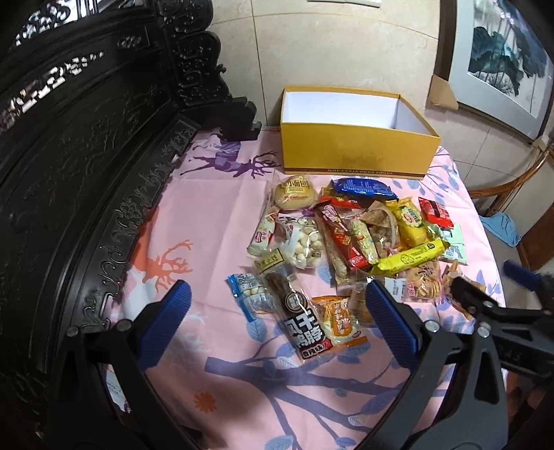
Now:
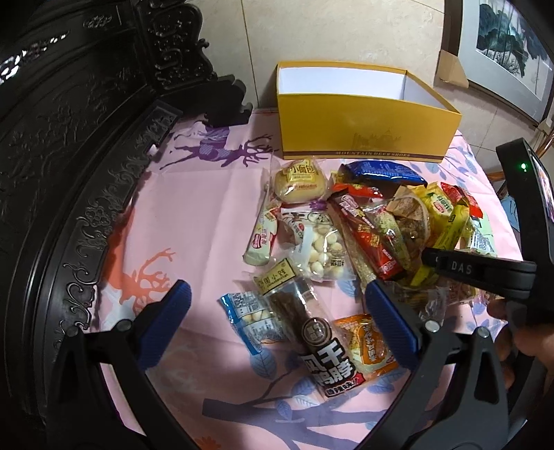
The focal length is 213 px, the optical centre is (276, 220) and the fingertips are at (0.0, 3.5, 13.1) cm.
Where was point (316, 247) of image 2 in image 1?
[302, 243]
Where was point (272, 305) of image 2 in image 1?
[266, 282]
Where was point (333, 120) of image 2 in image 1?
[325, 144]
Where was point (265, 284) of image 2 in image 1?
[261, 266]
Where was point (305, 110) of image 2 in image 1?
[302, 136]
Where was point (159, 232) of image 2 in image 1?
[179, 226]
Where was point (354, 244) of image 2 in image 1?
[331, 243]
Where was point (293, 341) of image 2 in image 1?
[280, 311]
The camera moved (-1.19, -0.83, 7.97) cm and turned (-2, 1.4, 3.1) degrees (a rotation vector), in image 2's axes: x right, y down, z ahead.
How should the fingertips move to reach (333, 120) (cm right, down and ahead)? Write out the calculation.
Same point in image 1: (325, 144)
Lens distortion: too large to triangulate
Estimated depth ≈ 28.0 cm
Right of the camera ≈ 8.3 cm
Down from the camera ≈ -14.6 cm
From the fingertips = (right, down, depth) - fingertips = (8.3, -14.6, 28.0) - (0.0, 3.5, 13.1) = (8.3, -18.1, 14.9) cm
Would closing now pinch that exact spot? no
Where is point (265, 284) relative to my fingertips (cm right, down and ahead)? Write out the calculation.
Same point in image 1: (261, 266)
Lens distortion: small
With the camera's turn undone = (261, 266) rotated by (2, -1.4, -3.1) degrees = (258, 259)
Shift in y = 259 - 284 = -25 px
Pixels from centre = 259 - 220 = 39 px
Depth = (focal length · move down - pixels from centre · move ahead) / shift = (213 · (-0.83) - 39 · 7.97) / (-25) = (-176.79 - 310.83) / (-25) = -487.62 / (-25) = 19.5 cm
Right of the camera ≈ -1.1 cm
Down from the camera ≈ 6.1 cm
From the fingertips = (right, down, depth) - fingertips = (-1.1, 6.1, 19.5) - (0.0, 3.5, 13.1) = (-1.1, 2.6, 6.4) cm
Would closing now pinch that exact spot? no
